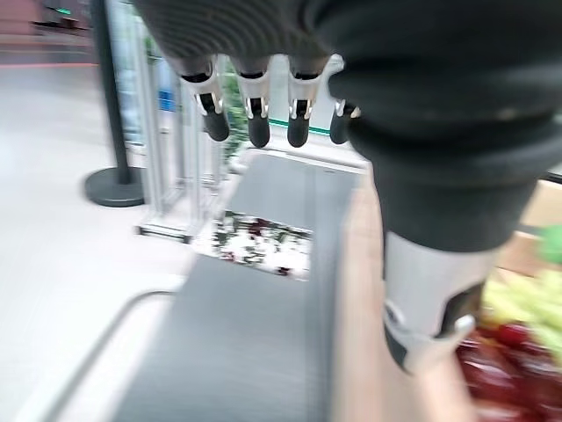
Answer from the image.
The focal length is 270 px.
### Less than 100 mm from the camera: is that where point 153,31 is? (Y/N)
Y

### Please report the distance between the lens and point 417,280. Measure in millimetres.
Seen from the camera, point 417,280 lies at a depth of 69 mm.

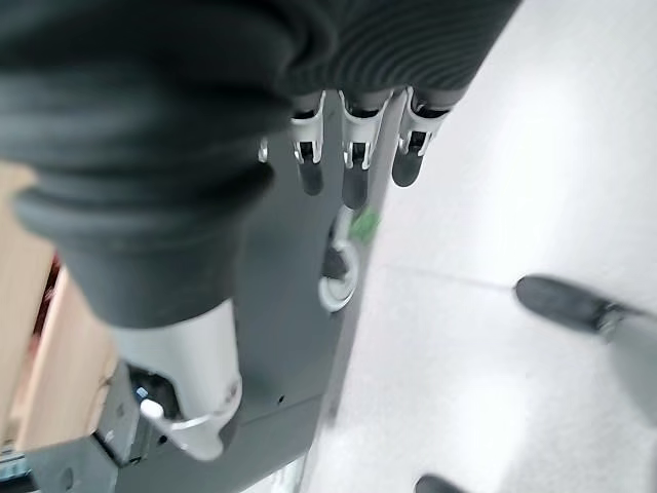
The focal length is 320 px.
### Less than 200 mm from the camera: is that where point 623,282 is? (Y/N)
N

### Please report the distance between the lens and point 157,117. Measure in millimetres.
Seen from the camera, point 157,117 lies at a depth of 45 mm.

